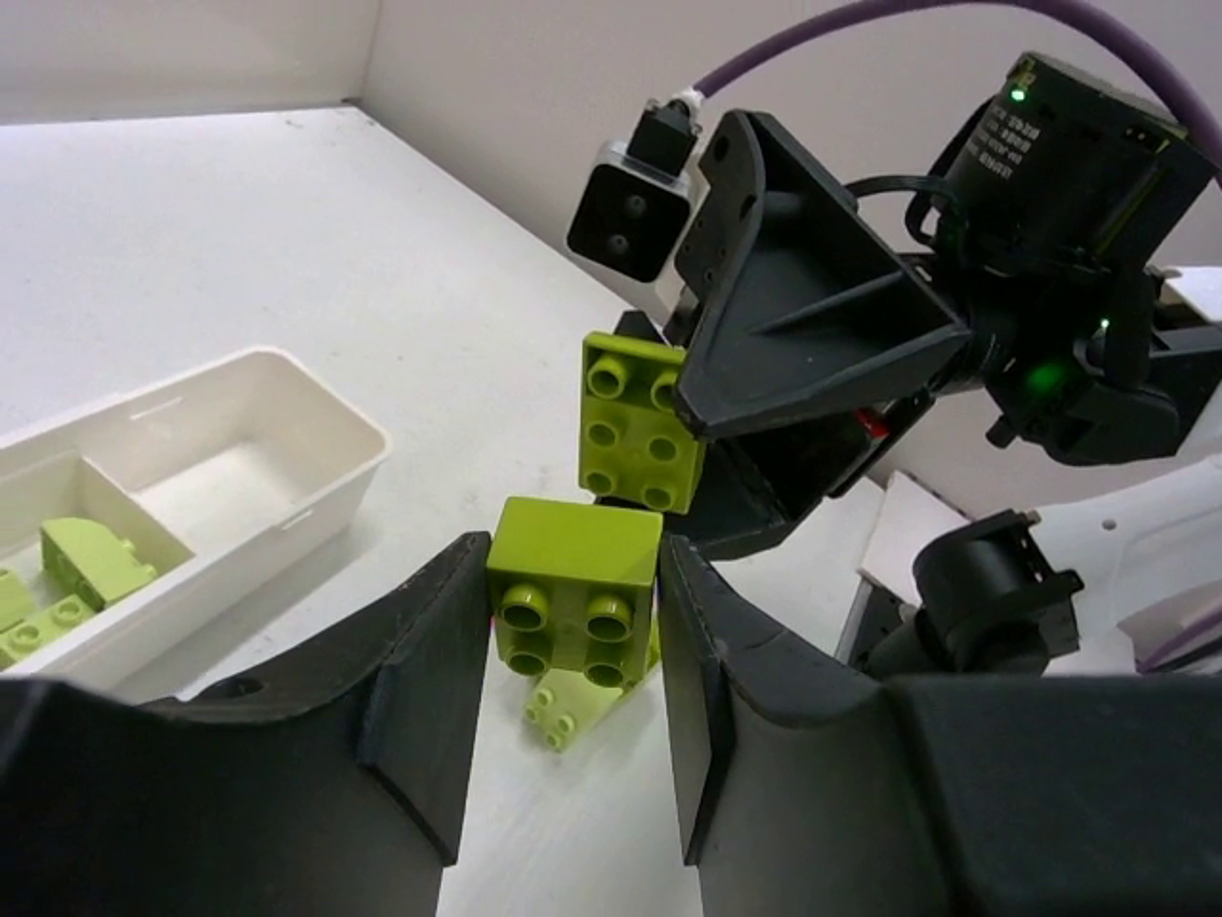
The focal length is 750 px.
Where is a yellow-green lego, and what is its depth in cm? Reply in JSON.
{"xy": [569, 564], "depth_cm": 13.4}
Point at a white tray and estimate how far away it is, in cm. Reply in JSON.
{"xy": [231, 467], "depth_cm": 40.8}
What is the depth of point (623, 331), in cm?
27.4
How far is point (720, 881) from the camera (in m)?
0.081
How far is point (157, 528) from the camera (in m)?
0.323
